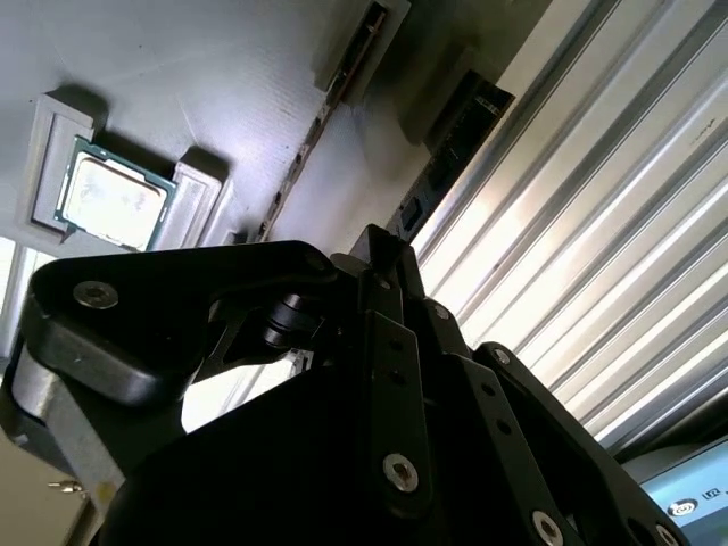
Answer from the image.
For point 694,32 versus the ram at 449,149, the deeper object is point 694,32.
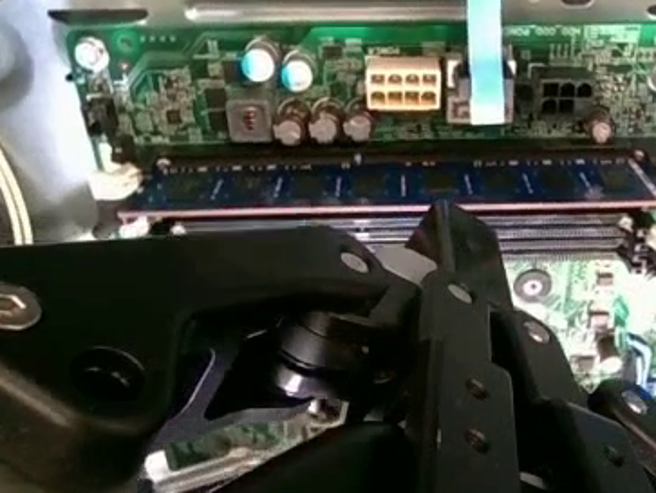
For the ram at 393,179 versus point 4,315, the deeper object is the ram at 393,179.
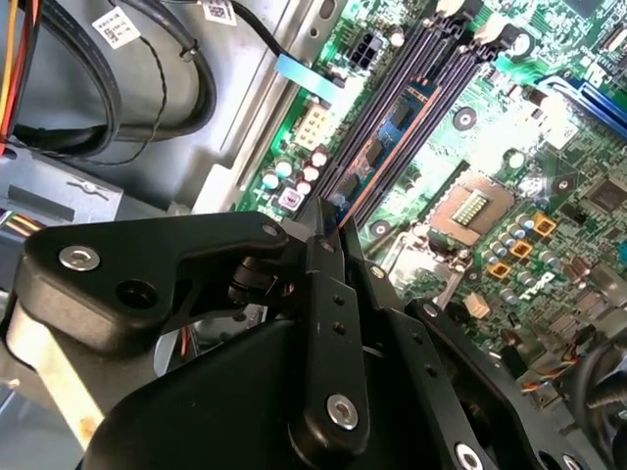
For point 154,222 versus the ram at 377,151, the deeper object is the ram at 377,151.
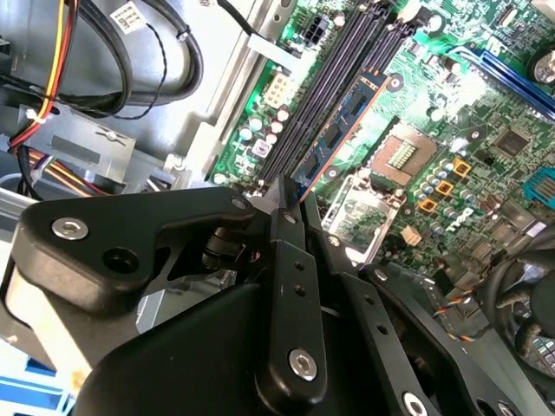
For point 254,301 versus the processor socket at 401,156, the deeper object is the processor socket at 401,156.
